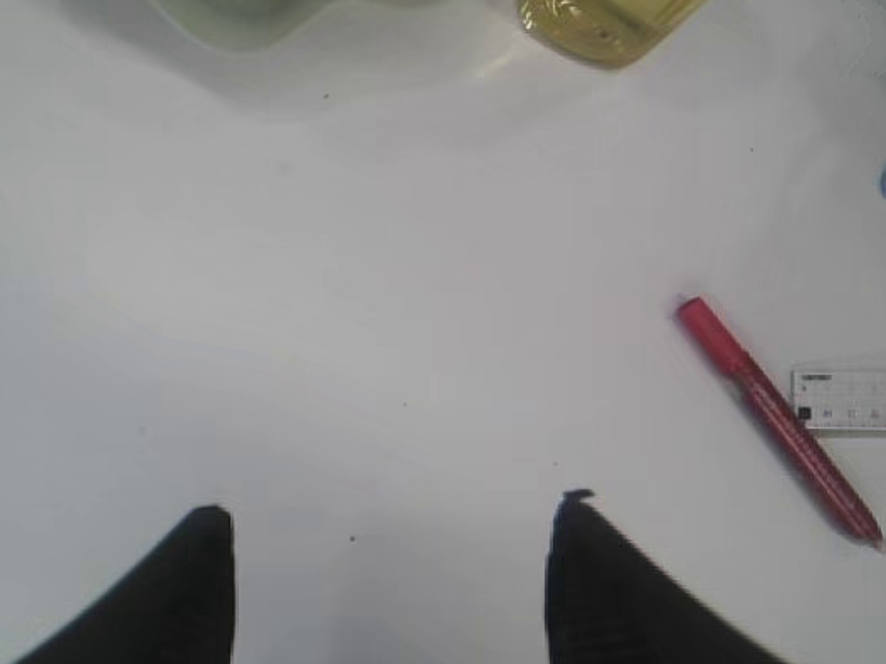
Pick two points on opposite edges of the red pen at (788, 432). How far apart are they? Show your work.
Actual size ≈ 13.3 cm
Endpoints: (688, 303), (878, 549)
Size in the image = √((878 - 688)² + (549 - 303)²) = 311 px
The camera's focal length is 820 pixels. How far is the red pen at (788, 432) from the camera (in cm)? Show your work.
Distance = focal length × actual size / size in the image = 820 × 13.3 / 311 = 35.1 cm
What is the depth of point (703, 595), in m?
0.339
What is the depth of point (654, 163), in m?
0.347
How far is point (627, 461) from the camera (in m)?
0.338
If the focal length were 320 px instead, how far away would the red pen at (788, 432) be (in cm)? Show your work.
Distance = focal length × actual size / size in the image = 320 × 13.3 / 311 = 13.7 cm
